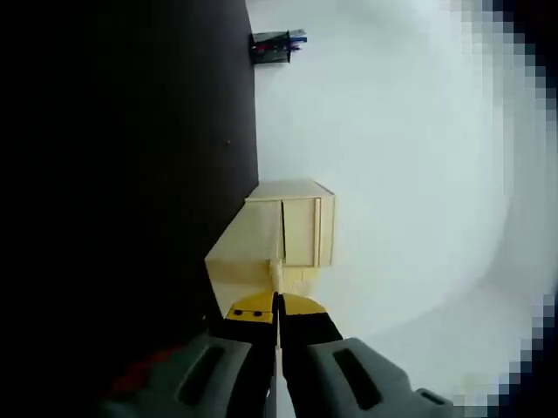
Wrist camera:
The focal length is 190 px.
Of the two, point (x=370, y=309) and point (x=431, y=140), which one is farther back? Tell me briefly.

The more distant is point (x=370, y=309).

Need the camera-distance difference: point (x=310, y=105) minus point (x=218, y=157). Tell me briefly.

Estimated 26.4 centimetres.

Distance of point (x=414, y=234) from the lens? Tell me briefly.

The camera is 52.2 centimetres from point (x=414, y=234).

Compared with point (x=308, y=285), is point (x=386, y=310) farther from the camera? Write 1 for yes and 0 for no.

1

